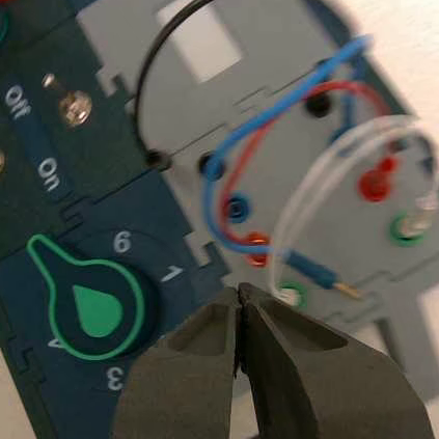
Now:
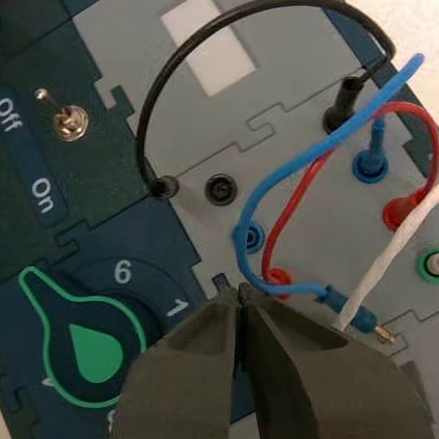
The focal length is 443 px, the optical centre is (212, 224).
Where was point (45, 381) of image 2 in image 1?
[51, 342]
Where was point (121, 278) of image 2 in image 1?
[121, 248]
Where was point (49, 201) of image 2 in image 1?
[54, 180]
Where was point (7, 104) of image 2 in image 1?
[17, 91]
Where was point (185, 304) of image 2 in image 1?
[179, 270]
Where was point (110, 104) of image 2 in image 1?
[111, 91]
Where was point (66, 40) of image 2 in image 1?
[71, 35]
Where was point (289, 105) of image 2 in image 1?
[273, 89]
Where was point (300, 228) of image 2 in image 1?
[283, 199]
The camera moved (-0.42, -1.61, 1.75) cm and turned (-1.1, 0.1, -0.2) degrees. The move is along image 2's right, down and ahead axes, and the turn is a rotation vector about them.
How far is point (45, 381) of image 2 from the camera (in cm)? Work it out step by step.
In image 1: (51, 342)
Lens distortion: small
With the camera's turn undone = (51, 342) rotated by (1.1, -0.1, 0.2) degrees = (51, 332)
Disparity in y = 332 - 381 = -49 px
Pixels from centre = 332 - 224 = 108 px
Depth = (focal length · move down - pixels from centre · move ahead) / disparity = (443 · (-1.61) - 108 · 1.75) / (-49) = (-713.23 - 189) / (-49) = -902.23 / (-49) = 18.4 cm
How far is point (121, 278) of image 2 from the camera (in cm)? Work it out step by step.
In image 1: (121, 248)
Lens distortion: small
With the camera's turn undone = (121, 248) rotated by (1.1, -0.1, 0.2) degrees = (120, 239)
Disparity in y = 239 - 278 = -39 px
Pixels from centre = 239 - 224 = 15 px
Depth = (focal length · move down - pixels from centre · move ahead) / disparity = (443 · (-1.61) - 15 · 1.75) / (-39) = (-713.23 - 26.25) / (-39) = -739.48 / (-39) = 19.0 cm
